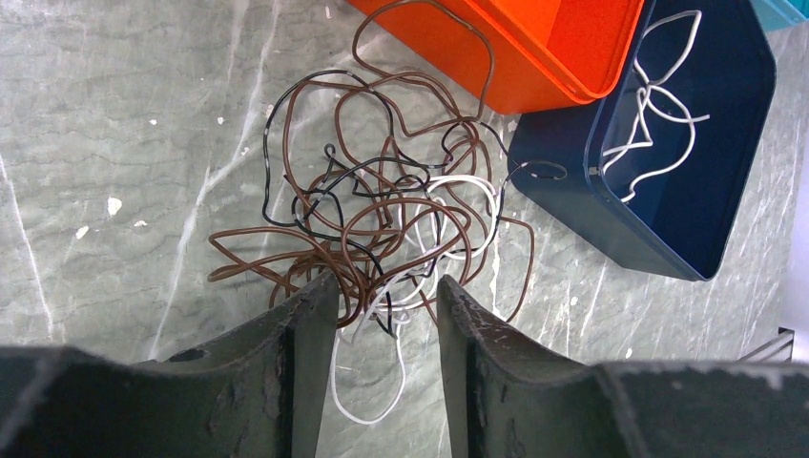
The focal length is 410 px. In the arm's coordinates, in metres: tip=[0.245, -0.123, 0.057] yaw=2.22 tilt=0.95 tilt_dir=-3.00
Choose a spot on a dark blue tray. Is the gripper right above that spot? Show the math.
Dark blue tray: at (692, 209)
Going straight down, the gripper lands at: (331, 260)
Error right in the picture: about 0.297 m
Error up in the picture: about 0.019 m
Picture right, in the arm's axes = (cos(yaw), sin(yaw)) = (cos(2.22), sin(2.22)) = (-0.605, 0.797)
Picture up, in the arm's axes = (-sin(yaw), cos(yaw)) = (-0.797, -0.605)
Move = error right * picture right + error up * picture up = 0.297 * (-0.605, 0.797) + 0.019 * (-0.797, -0.605) = (-0.195, 0.225) m
New position = tip + move = (0.245, -0.123) + (-0.195, 0.225) = (0.050, 0.102) m
Length of the move = sqrt((-0.195)^2 + 0.225^2) = 0.298 m
Lined up (within 0.02 m)? 0.298 >= 0.02, so no
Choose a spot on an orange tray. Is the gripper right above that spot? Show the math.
Orange tray: at (560, 38)
Going straight down, the gripper lands at: (331, 260)
Error right in the picture: about 0.140 m
Error up in the picture: about 0.123 m
Picture right, in the arm's axes = (cos(yaw), sin(yaw)) = (cos(2.22), sin(2.22)) = (-0.605, 0.797)
Picture up, in the arm's axes = (-sin(yaw), cos(yaw)) = (-0.797, -0.605)
Move = error right * picture right + error up * picture up = 0.140 * (-0.605, 0.797) + 0.123 * (-0.797, -0.605) = (-0.183, 0.037) m
New position = tip + move = (0.245, -0.123) + (-0.183, 0.037) = (0.062, -0.086) m
Length of the move = sqrt((-0.183)^2 + 0.037^2) = 0.187 m
Lined up (within 0.02 m)? 0.187 >= 0.02, so no
